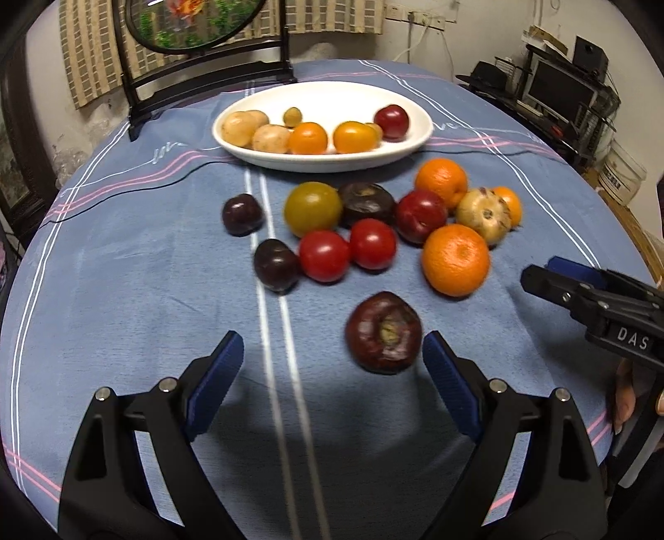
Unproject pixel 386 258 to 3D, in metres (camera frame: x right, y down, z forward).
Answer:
(0.033, -0.003, 0.152)

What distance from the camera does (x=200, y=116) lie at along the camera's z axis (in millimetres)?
333

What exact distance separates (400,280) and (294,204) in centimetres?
8.2

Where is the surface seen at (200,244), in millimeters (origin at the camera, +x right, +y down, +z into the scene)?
(-100, -15, 176)

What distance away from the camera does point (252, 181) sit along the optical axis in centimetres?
20.7

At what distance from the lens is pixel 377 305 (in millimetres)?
127

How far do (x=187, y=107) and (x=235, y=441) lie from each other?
0.56m

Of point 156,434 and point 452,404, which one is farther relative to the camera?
point 452,404

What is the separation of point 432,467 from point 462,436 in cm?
2.3

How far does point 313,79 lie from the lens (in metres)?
0.44

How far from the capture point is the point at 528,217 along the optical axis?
0.659 feet

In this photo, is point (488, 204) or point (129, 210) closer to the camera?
point (488, 204)

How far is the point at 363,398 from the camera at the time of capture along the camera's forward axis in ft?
0.38

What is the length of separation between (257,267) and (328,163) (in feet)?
0.34

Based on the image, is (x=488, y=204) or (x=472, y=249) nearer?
(x=472, y=249)

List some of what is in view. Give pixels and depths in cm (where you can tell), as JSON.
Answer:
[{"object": "dark wrinkled fruit", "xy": [384, 331], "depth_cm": 12.0}, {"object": "green-yellow tomato", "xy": [312, 209], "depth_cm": 15.5}, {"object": "monitor", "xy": [556, 92]}, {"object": "red plum", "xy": [391, 121], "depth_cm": 23.6}, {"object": "white oval plate", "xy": [415, 139]}, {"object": "pale striped fruit", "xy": [484, 215], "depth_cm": 16.1}]

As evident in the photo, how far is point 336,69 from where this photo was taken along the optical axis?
0.48 metres

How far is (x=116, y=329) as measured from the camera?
0.13m
